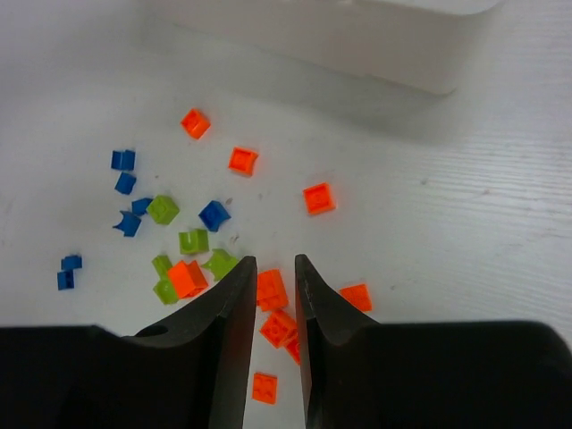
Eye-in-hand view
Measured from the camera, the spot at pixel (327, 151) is 23 centimetres away.
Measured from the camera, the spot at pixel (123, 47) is 31 centimetres away.
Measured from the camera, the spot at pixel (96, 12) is 32 centimetres away.
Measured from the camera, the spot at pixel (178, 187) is 27 centimetres away.
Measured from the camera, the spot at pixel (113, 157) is 29 centimetres away.
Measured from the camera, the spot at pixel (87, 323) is 29 centimetres away.
